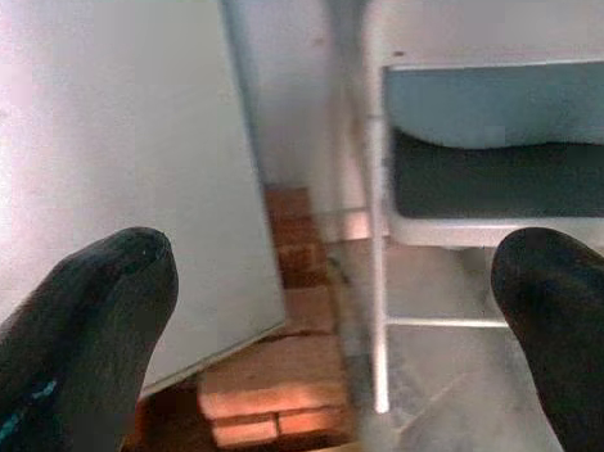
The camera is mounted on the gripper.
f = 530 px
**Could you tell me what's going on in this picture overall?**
Two dark gripper fingers reach in from the left and right edges, above a slightly blurry indoor scene. A large pale panel leans on the left, with reddish bricks beside and beneath it. On the right, a light-framed piece of furniture that looks like a folding chair stands on a grey floor.

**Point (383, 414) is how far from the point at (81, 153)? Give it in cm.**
about 65.1 centimetres

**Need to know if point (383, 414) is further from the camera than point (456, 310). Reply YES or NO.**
NO

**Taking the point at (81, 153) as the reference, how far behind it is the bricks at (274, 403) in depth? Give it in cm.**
about 23.2 centimetres

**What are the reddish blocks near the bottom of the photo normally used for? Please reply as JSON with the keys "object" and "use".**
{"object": "bricks", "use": "building walls and other structures"}

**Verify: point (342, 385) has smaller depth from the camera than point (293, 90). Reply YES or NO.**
YES

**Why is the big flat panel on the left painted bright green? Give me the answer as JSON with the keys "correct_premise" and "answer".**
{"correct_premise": false, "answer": "The panel on the left isn't bright green; it is a pale, whitish colour."}

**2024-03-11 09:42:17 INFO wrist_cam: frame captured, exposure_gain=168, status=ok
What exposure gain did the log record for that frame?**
The exposure gain was 168.

